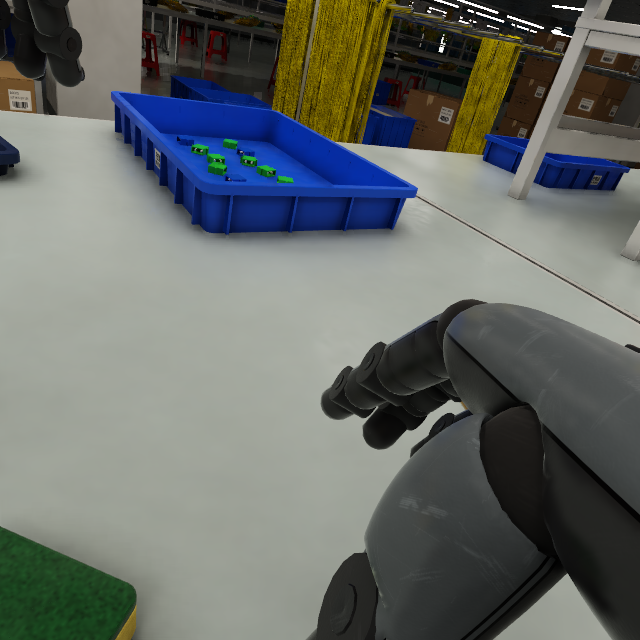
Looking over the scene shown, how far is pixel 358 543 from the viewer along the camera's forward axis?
12.41 inches

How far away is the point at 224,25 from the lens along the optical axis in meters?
6.87

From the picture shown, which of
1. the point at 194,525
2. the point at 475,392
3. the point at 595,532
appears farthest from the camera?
the point at 194,525

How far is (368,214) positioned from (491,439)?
749 mm

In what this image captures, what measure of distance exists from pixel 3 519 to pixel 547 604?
1.081 feet

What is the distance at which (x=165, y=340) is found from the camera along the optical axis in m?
0.45

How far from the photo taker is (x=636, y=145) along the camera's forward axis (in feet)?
4.59

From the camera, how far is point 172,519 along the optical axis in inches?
11.90

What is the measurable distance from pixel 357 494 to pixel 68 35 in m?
0.32

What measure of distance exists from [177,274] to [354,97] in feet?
6.46

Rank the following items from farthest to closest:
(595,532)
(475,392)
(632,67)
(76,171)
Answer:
(632,67) > (76,171) > (475,392) > (595,532)

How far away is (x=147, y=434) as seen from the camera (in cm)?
35.5

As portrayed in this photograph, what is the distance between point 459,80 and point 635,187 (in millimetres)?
20556

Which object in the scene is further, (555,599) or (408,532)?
(555,599)

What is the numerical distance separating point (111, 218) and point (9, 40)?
275.88 inches

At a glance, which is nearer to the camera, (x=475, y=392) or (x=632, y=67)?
(x=475, y=392)

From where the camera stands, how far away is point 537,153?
1188 mm

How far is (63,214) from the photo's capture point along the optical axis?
0.63 m

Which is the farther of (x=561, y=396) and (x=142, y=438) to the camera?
(x=142, y=438)

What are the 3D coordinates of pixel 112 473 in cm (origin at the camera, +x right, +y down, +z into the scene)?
(-13.5, 10.0, 32.1)

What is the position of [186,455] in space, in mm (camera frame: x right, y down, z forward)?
(-94, 95, 346)

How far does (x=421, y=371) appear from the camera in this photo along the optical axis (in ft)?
0.49

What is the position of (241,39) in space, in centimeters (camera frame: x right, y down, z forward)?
(-259.7, -927.9, 1626.4)
